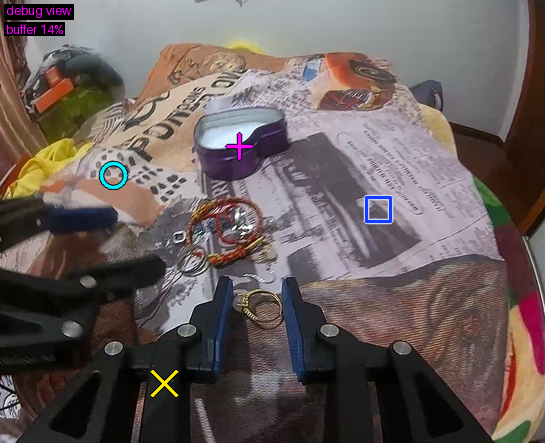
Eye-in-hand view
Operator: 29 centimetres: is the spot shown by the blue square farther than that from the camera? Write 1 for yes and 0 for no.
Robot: 0
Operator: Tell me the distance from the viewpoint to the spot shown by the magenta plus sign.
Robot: 19.8 centimetres
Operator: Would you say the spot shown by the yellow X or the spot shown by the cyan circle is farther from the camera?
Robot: The spot shown by the cyan circle
